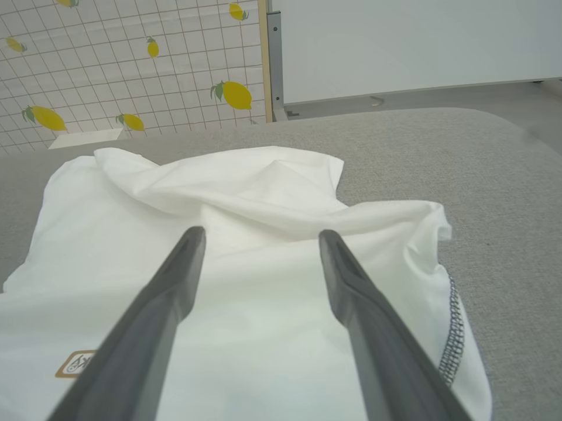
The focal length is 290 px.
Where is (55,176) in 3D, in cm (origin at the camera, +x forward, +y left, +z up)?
(29.0, 24.7, 3.7)

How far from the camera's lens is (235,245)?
0.218 metres

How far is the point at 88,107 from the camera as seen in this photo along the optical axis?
2.658ft

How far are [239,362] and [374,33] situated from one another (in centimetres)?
108.9

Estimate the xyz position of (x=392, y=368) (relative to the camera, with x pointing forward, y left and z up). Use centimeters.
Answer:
(6.5, -2.4, -3.5)

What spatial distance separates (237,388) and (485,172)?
1.030 ft

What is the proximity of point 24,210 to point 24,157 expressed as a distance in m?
0.149

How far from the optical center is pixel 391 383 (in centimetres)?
6.3

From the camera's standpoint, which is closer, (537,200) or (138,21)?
(537,200)

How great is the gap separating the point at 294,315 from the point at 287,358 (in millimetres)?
26

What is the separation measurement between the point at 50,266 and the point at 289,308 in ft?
0.667

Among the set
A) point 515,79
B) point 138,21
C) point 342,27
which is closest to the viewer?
point 138,21

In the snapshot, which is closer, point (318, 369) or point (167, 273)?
point (167, 273)

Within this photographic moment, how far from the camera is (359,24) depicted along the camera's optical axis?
940mm

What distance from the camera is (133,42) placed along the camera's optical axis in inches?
28.15

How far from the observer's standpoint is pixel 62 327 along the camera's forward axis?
186mm

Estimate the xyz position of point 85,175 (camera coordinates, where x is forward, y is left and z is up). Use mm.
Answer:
(294, 214, 38)

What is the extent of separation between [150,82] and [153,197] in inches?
27.50

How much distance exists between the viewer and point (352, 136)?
0.371m

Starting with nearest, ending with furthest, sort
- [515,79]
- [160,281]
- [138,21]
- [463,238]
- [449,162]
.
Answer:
[160,281], [463,238], [449,162], [138,21], [515,79]

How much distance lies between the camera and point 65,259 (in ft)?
0.753

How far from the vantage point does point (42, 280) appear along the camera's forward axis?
213 mm

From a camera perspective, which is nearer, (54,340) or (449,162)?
(54,340)
